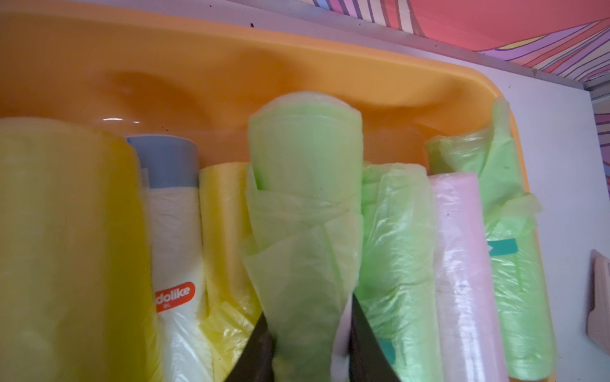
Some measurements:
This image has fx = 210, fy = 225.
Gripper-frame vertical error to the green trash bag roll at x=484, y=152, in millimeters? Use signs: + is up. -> 45
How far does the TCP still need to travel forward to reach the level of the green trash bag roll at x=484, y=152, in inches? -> 2.8
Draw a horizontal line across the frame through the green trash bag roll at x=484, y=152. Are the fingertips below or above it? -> below
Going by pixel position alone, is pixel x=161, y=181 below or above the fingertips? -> above
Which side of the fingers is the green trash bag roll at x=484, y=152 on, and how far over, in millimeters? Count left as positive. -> -116
